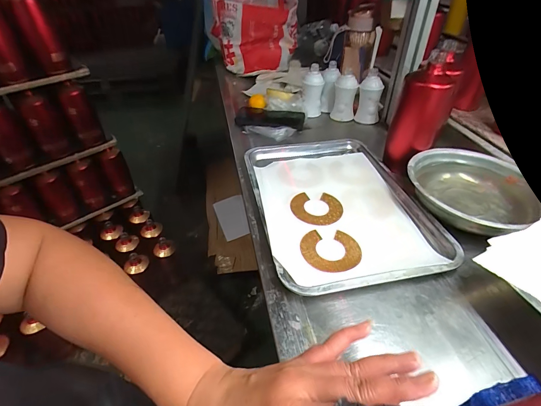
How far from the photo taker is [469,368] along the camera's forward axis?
12.43 inches

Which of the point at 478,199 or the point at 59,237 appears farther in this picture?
the point at 478,199

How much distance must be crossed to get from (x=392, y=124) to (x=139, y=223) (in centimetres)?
91.8

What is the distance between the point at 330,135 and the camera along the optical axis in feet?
2.530

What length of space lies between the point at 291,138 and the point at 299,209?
10.22 inches

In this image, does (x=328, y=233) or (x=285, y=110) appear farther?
(x=285, y=110)

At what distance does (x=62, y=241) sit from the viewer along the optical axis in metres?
0.289

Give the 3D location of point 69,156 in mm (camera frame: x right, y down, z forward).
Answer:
(-664, -153, 1003)

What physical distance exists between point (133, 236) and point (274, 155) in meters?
0.698

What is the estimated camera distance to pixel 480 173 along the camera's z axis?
20.85 inches

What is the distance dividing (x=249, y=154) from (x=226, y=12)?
2.089 feet

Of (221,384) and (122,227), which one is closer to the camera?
(221,384)

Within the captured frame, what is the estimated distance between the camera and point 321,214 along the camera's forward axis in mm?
492

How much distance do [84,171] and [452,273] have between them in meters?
1.114

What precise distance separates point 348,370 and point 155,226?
0.983 meters

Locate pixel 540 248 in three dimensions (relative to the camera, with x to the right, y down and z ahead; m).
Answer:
(0.327, 0.056, 0.368)

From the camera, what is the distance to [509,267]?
0.347 meters

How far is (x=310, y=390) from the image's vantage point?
0.195m

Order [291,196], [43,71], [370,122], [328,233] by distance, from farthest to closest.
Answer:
[43,71], [370,122], [291,196], [328,233]

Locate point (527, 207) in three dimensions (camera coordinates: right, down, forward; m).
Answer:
(0.408, 0.007, 0.483)

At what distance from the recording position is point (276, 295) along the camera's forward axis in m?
0.369

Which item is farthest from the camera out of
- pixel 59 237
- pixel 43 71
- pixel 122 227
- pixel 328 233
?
pixel 122 227

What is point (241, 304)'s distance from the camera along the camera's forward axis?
1161mm
